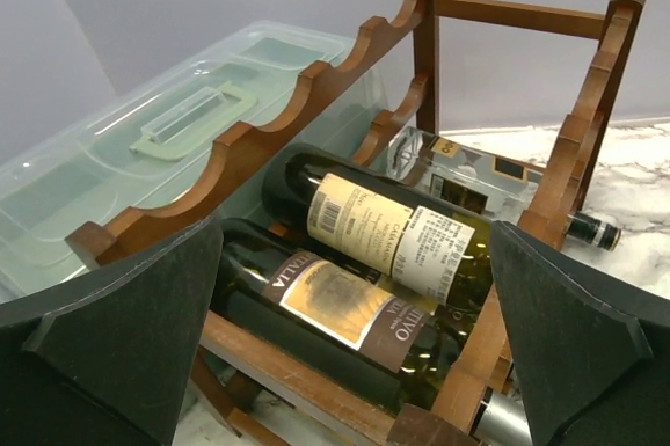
With respect to the gripper tips, the lateral displacement of the wine bottle near [379, 346] is 1.0 cm right.
Aligning the TCP with the wine rack near [240, 151] requires a shift to the left.
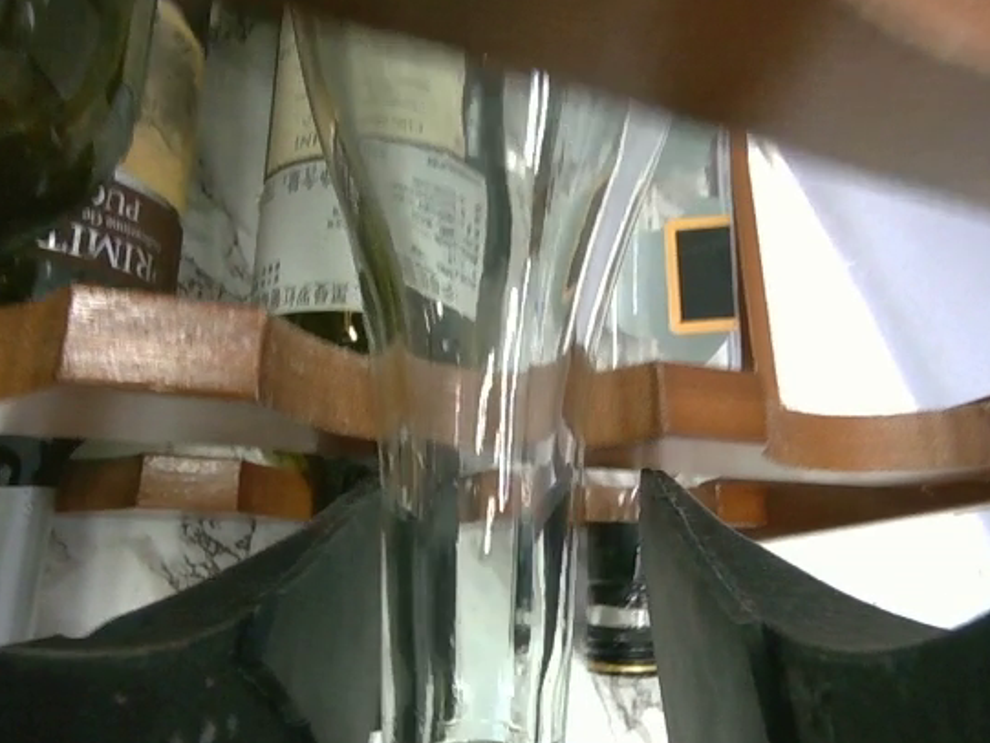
With respect to the gripper tips, the lateral displacement of the bottle near [53, 28] is 6.4 cm left.
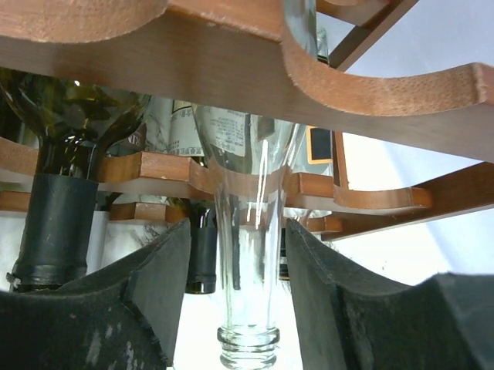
With respect to the gripper tips, the lateral displacement of the wine rack near [256, 53] is 0.8 cm right.
